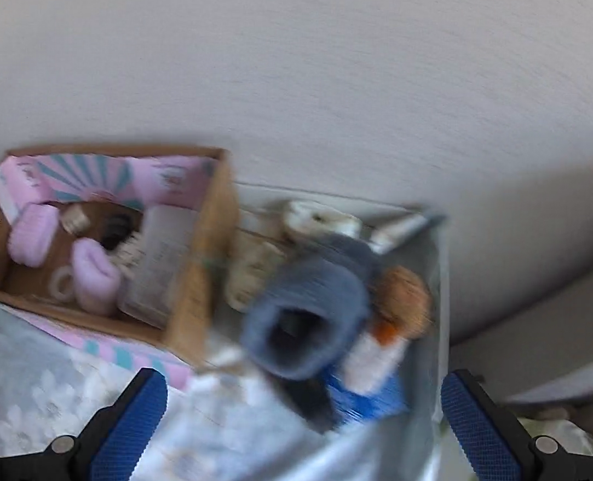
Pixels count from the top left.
depth to pixel (88, 291) ... 261mm.
lens-to-pixel (33, 336) distance ... 276mm.
sensor-to-pixel (387, 335) distance ... 245mm.
pixel (310, 323) camera distance ... 228mm.
lens-to-pixel (153, 322) distance ... 276mm.
pixel (216, 435) range from camera ... 243mm.
pixel (132, 259) depth estimate ... 296mm.
